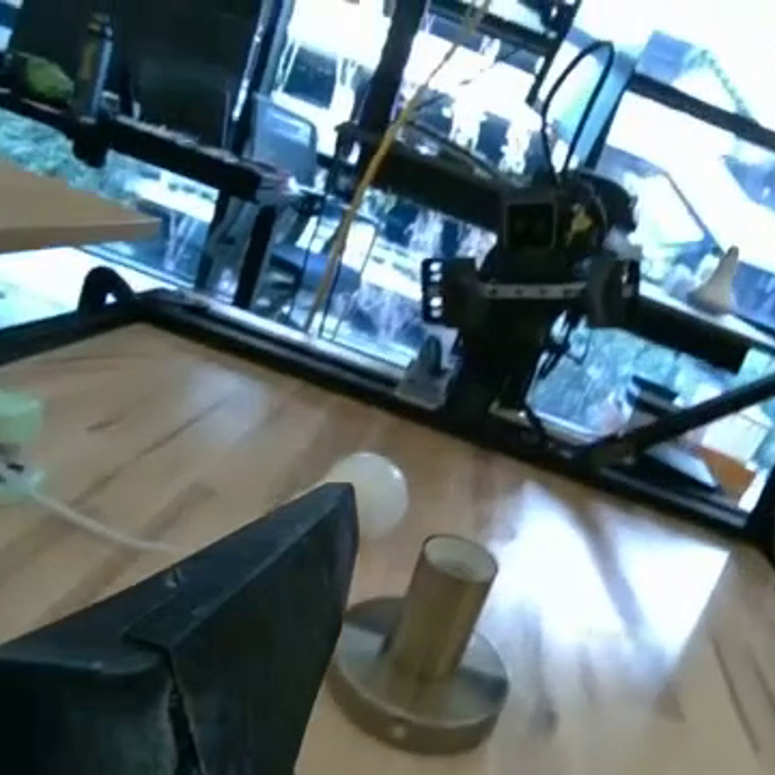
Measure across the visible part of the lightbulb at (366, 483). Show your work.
Actual size ~ 5.9 cm
Opposite edges: (347, 456), (396, 524)
Size in pixels = sqrt((396 - 347)**2 + (524 - 456)**2) = 84 px
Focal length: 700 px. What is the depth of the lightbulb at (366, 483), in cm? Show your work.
Depth = focal length * actual size / size in pixels = 700 * 5.9 / 84 = 49.2 cm
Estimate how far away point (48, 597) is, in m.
0.34
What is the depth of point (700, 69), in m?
2.89
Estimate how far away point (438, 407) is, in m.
0.78
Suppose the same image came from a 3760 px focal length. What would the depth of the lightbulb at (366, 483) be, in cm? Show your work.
Depth = focal length * actual size / size in pixels = 3760 * 5.9 / 84 = 264.1 cm
